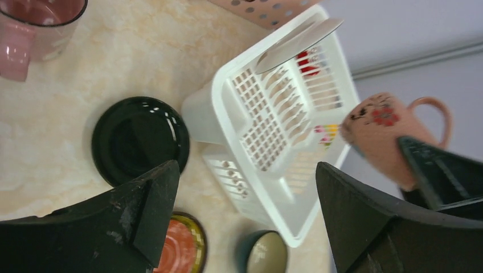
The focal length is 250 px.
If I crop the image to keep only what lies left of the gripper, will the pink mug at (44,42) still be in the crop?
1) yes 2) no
1
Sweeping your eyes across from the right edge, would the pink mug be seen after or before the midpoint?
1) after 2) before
1
